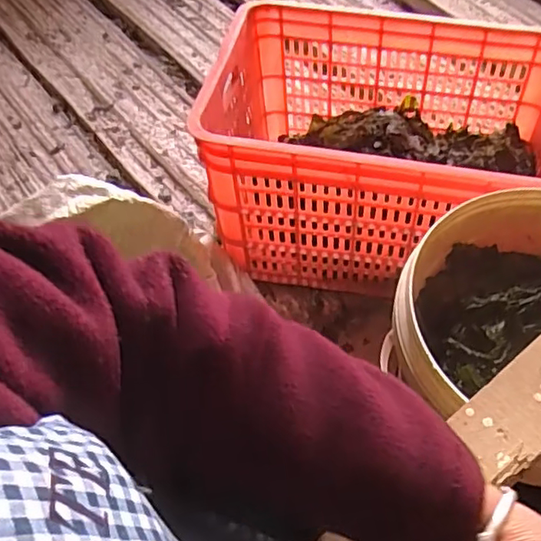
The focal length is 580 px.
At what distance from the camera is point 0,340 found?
227 millimetres

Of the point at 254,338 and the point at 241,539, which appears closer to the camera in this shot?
the point at 254,338

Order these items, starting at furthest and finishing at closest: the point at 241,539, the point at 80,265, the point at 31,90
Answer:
the point at 31,90, the point at 241,539, the point at 80,265

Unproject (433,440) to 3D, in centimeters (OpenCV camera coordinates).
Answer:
(8.7, 9.0, 29.8)

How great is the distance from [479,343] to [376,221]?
266 millimetres

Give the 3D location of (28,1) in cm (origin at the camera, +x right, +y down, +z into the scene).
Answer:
(-63.0, -70.9, 163.0)

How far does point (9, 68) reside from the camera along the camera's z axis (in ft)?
4.614

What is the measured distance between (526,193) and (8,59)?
4.152 ft

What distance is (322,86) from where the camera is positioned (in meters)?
1.065

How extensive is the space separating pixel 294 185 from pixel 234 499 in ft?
1.613

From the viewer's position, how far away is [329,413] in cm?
29.7

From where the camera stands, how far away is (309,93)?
1.092 meters

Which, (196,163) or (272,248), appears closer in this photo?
(272,248)

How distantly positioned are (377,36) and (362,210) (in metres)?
0.330

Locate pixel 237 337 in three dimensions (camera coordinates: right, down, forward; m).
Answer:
(-0.016, 0.034, 0.300)

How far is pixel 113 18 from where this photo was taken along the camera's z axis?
1.509m

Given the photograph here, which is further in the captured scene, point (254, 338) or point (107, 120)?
point (107, 120)

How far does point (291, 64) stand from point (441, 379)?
0.722 meters

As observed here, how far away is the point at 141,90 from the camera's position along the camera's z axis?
1.334 metres

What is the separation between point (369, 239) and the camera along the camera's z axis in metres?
0.837

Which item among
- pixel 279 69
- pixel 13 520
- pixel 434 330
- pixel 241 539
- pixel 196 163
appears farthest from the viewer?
pixel 196 163

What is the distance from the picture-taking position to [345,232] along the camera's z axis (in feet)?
2.751

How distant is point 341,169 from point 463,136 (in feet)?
1.271
